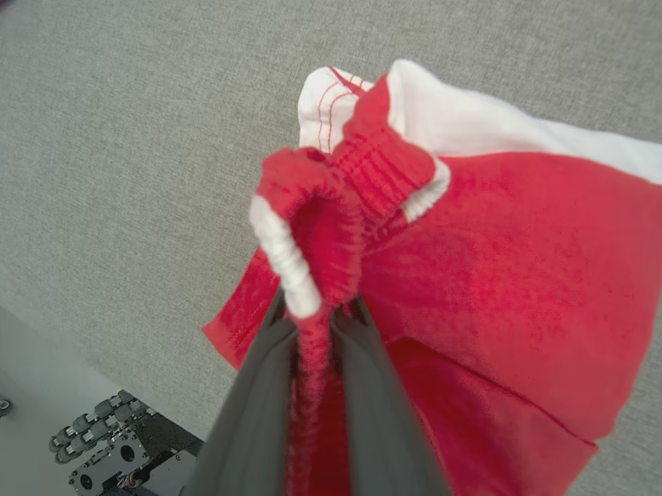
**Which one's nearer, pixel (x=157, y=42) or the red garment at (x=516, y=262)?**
The red garment at (x=516, y=262)

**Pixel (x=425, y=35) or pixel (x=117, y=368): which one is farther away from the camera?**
Pixel (x=117, y=368)

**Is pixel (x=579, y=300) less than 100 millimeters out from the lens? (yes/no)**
No

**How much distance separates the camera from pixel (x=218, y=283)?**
198 millimeters

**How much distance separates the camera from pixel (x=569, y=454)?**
156 millimeters

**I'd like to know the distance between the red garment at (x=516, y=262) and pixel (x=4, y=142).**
351 millimeters

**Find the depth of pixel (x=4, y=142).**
233 millimeters

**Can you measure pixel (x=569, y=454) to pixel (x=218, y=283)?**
192 millimeters

